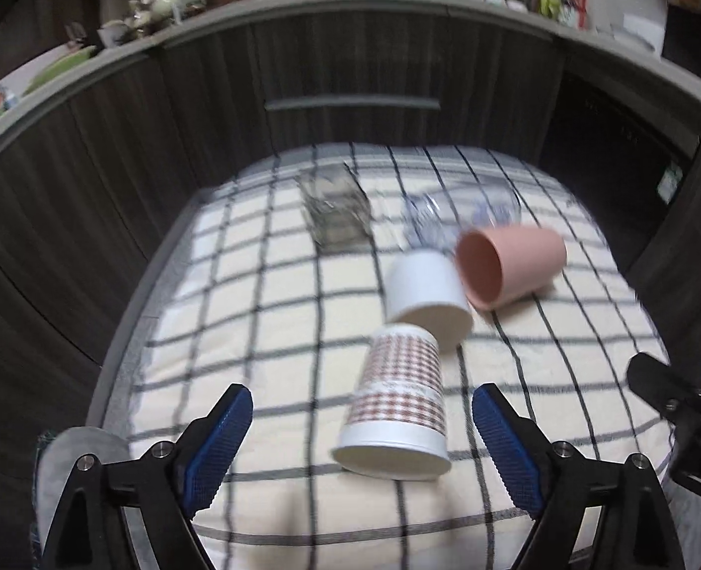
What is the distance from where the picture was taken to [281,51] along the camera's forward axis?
2.432 feet

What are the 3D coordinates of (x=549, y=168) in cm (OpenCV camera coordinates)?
(68.4, -42.0, 84.6)

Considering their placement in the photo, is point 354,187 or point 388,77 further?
point 388,77

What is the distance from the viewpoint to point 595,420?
0.611ft

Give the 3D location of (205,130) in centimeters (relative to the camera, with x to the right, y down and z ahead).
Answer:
(-54.8, -58.9, 95.9)

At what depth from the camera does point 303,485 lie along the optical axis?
0.179 meters

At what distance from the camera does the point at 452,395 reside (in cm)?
21.8

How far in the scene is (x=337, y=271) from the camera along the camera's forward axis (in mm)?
308

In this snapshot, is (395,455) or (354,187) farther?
(354,187)

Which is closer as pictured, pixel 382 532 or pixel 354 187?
pixel 382 532

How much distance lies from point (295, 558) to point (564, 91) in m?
1.196

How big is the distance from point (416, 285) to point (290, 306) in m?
0.125

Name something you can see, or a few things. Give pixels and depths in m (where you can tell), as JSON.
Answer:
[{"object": "white cup", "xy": [428, 293], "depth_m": 0.205}, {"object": "dark glass", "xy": [336, 211]}, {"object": "pink cup", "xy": [510, 266], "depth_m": 0.224}, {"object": "clear printed glass", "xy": [445, 211]}, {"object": "checked cloth", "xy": [267, 305], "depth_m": 0.282}, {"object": "red-checked paper cup", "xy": [398, 400], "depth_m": 0.158}]

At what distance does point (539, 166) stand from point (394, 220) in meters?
0.923

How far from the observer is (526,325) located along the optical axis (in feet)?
0.841

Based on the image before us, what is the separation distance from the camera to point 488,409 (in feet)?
0.304

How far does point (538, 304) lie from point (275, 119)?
3.295ft

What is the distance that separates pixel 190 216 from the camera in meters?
1.145
